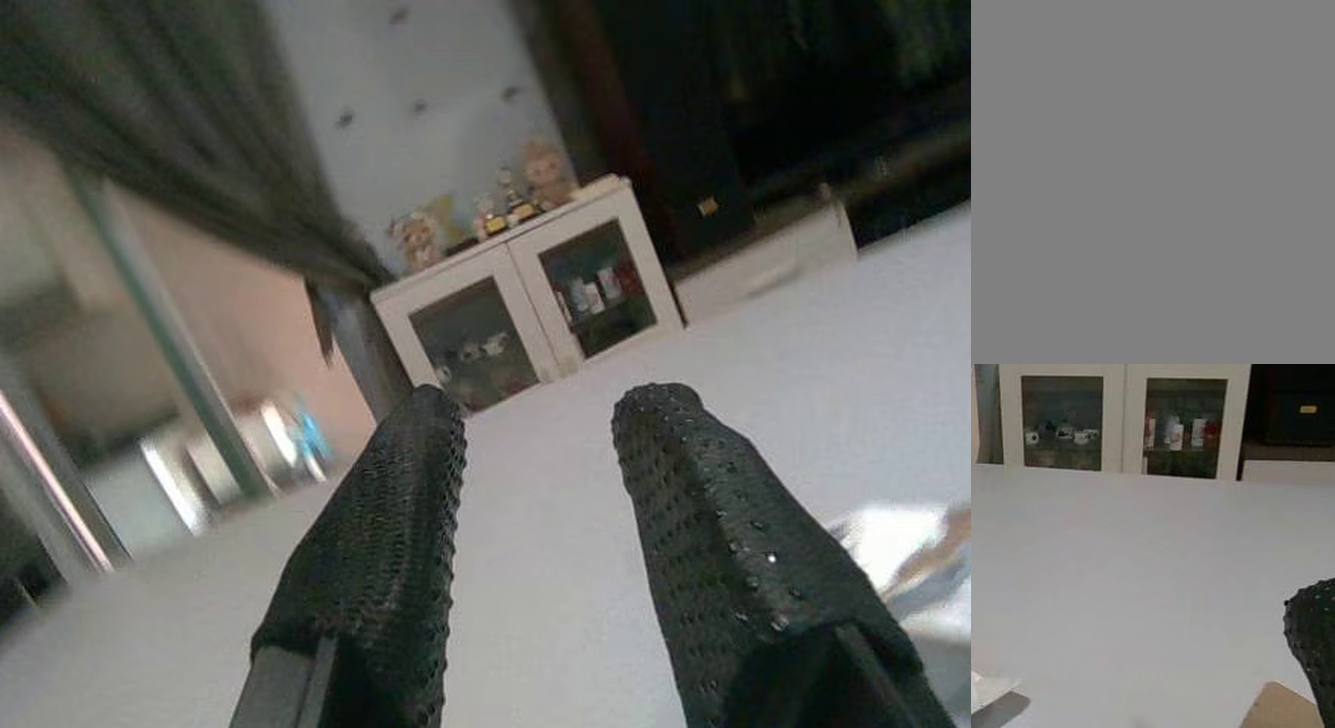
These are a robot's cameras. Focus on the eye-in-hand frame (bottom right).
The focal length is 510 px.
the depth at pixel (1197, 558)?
roughly 458 millimeters
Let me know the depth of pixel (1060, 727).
roughly 241 millimeters
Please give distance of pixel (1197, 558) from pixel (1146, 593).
roughly 89 millimeters
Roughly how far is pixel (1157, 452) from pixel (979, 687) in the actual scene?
roughly 1198 millimeters
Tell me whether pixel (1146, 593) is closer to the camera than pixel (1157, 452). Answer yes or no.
yes
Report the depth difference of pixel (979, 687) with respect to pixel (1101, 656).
roughly -65 millimeters
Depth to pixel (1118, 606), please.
roughly 362 millimeters
